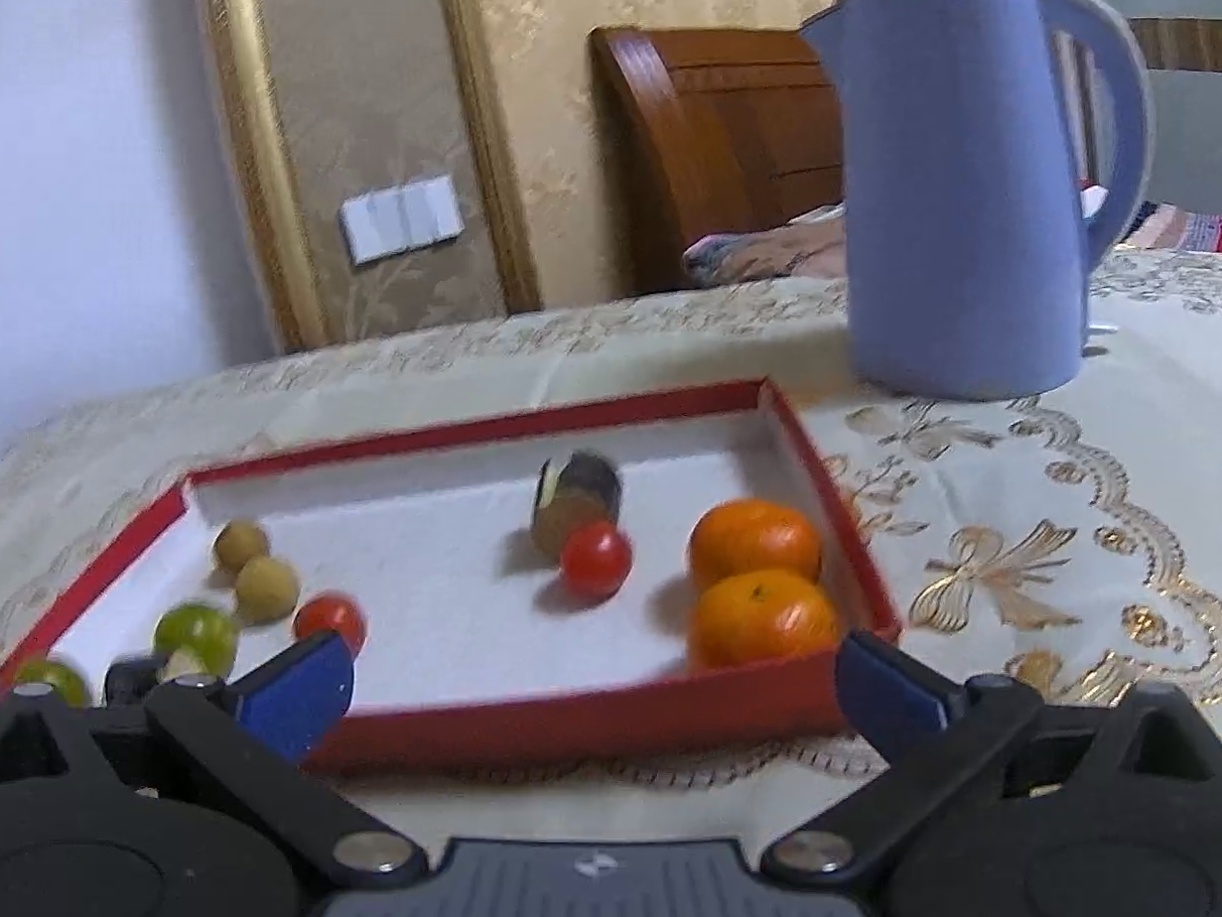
Query: With x set to the tall lilac kettle located at <975, 253>'s center column, would img[:, :x] contain the red cherry tomato located at <594, 562>'s center?
a) no b) yes
Result: b)
Query: Is a leftward move in the image the correct choice for getting from the tall lilac kettle located at <975, 253> to the red cherry tomato located at <594, 562>?
a) yes b) no
Result: a)
Query: To stretch a string straight from the camera to one object, which needs the longer string, the tall lilac kettle located at <975, 253> or the orange located at <752, 617>?
a) the tall lilac kettle b) the orange
Result: a)
